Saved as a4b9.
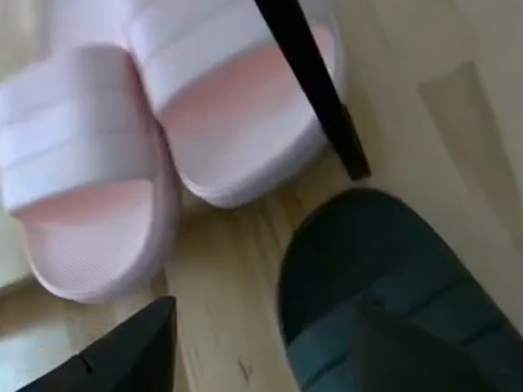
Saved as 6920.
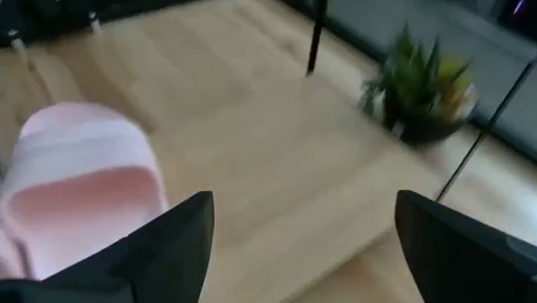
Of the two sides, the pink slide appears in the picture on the left.
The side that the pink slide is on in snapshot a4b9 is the left.
